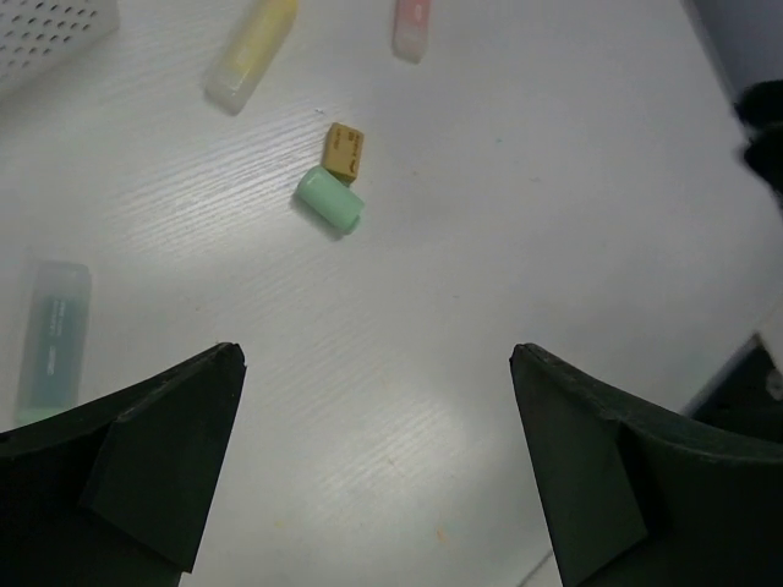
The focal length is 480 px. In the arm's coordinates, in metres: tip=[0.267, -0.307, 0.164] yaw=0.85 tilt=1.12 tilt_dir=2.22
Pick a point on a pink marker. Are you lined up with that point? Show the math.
Pink marker: at (412, 25)
Going straight down, the gripper lands at: (286, 371)
Error right in the picture: about 0.076 m
Error up in the picture: about 0.247 m
Picture right, in the arm's axes = (cos(yaw), sin(yaw)) = (cos(0.85), sin(0.85)) = (0.660, 0.751)
Picture up, in the arm's axes = (-sin(yaw), cos(yaw)) = (-0.751, 0.660)
Move = error right * picture right + error up * picture up = 0.076 * (0.660, 0.751) + 0.247 * (-0.751, 0.660) = (-0.135, 0.220) m
Goal = tip + move = (0.267, -0.307) + (-0.135, 0.220) = (0.132, -0.087) m
Distance to move = sqrt((-0.135)^2 + 0.220^2) = 0.258 m
Lined up (within 0.02 m)? 0.258 >= 0.02, so no
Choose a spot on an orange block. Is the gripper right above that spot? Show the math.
Orange block: at (344, 151)
Going straight down, the gripper lands at: (286, 371)
Error right in the picture: about 0.028 m
Error up in the picture: about 0.139 m
Picture right, in the arm's axes = (cos(yaw), sin(yaw)) = (cos(0.85), sin(0.85)) = (0.660, 0.751)
Picture up, in the arm's axes = (-sin(yaw), cos(yaw)) = (-0.751, 0.660)
Move = error right * picture right + error up * picture up = 0.028 * (0.660, 0.751) + 0.139 * (-0.751, 0.660) = (-0.086, 0.113) m
Goal = tip + move = (0.267, -0.307) + (-0.086, 0.113) = (0.181, -0.194) m
Distance to move = sqrt((-0.086)^2 + 0.113^2) = 0.142 m
Lined up (within 0.02 m)? 0.142 >= 0.02, so no
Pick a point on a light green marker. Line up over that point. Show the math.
Light green marker: at (330, 201)
Going straight down, the gripper lands at: (286, 371)
Error right in the picture: about 0.019 m
Error up in the picture: about 0.103 m
Picture right, in the arm's axes = (cos(yaw), sin(yaw)) = (cos(0.85), sin(0.85)) = (0.660, 0.751)
Picture up, in the arm's axes = (-sin(yaw), cos(yaw)) = (-0.751, 0.660)
Move = error right * picture right + error up * picture up = 0.019 * (0.660, 0.751) + 0.103 * (-0.751, 0.660) = (-0.065, 0.082) m
Goal = tip + move = (0.267, -0.307) + (-0.065, 0.082) = (0.202, -0.225) m
Distance to move = sqrt((-0.065)^2 + 0.082^2) = 0.105 m
Lined up to begin with (within 0.02 m)? 0.105 >= 0.02, so no
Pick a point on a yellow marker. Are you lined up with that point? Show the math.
Yellow marker: at (251, 55)
Going straight down, the gripper lands at: (286, 371)
Error right in the picture: about -0.033 m
Error up in the picture: about 0.189 m
Picture right, in the arm's axes = (cos(yaw), sin(yaw)) = (cos(0.85), sin(0.85)) = (0.660, 0.751)
Picture up, in the arm's axes = (-sin(yaw), cos(yaw)) = (-0.751, 0.660)
Move = error right * picture right + error up * picture up = -0.033 * (0.660, 0.751) + 0.189 * (-0.751, 0.660) = (-0.164, 0.100) m
Goal = tip + move = (0.267, -0.307) + (-0.164, 0.100) = (0.103, -0.207) m
Distance to move = sqrt((-0.164)^2 + 0.100^2) = 0.192 m
Lined up (within 0.02 m)? 0.192 >= 0.02, so no
